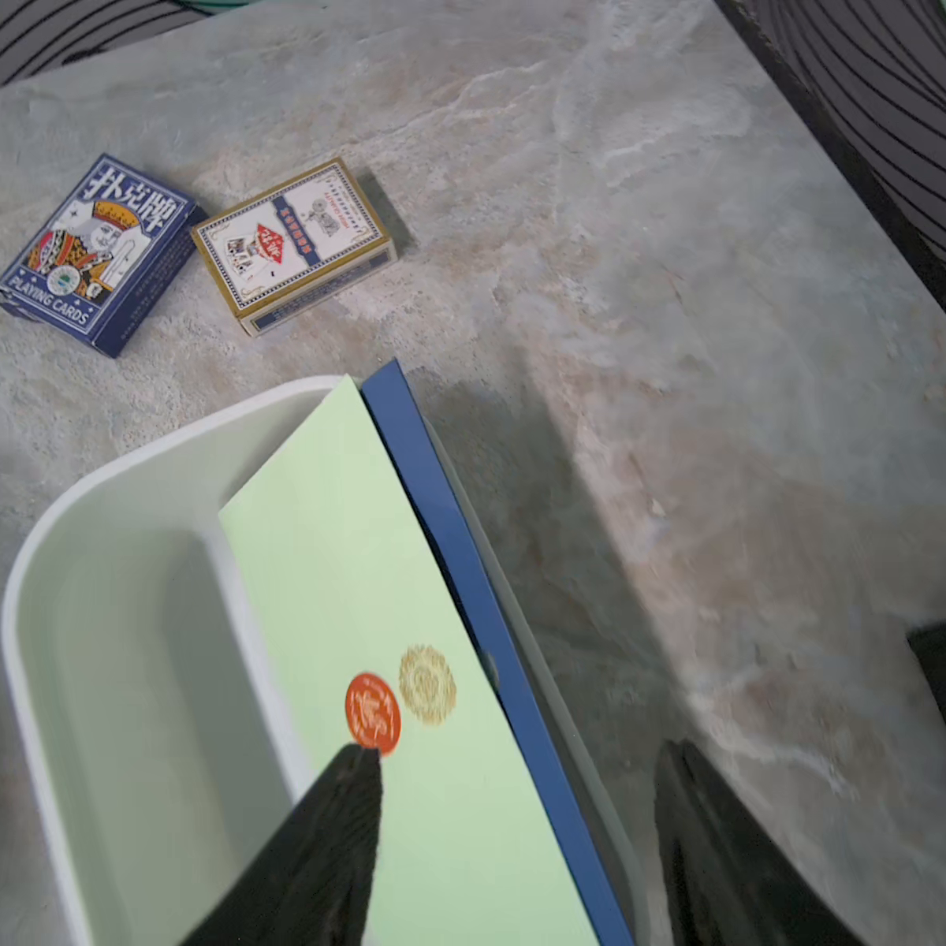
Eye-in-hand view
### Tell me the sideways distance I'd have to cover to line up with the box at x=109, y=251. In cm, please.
Left: 19.9 centimetres

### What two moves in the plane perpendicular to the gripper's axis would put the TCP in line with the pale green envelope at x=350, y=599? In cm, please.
Left: 6.0 centimetres and down: 4.0 centimetres

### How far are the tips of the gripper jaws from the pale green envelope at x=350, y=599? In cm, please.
Approximately 11.7 centimetres

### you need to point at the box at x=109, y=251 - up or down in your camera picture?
Up

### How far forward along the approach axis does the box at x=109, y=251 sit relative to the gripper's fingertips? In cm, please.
Approximately 21.2 centimetres

